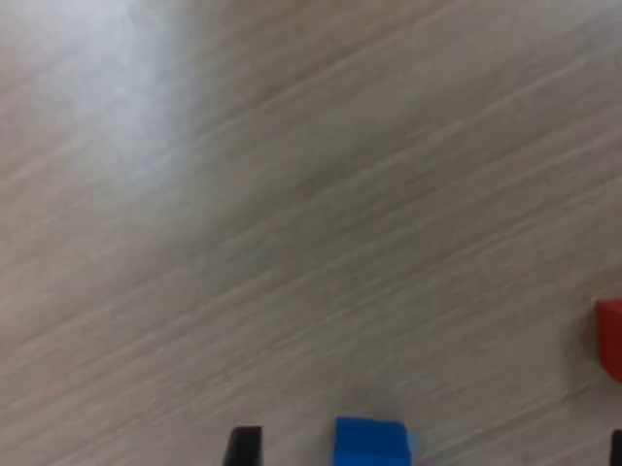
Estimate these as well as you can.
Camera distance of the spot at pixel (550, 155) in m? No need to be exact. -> Approximately 0.20 meters.
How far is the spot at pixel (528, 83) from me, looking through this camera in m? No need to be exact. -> The camera is 0.20 meters from the spot at pixel (528, 83).
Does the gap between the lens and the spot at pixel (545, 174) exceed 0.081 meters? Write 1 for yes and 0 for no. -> 1
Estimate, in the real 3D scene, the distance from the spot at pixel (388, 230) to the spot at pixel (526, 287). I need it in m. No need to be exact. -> I get 0.05 meters.
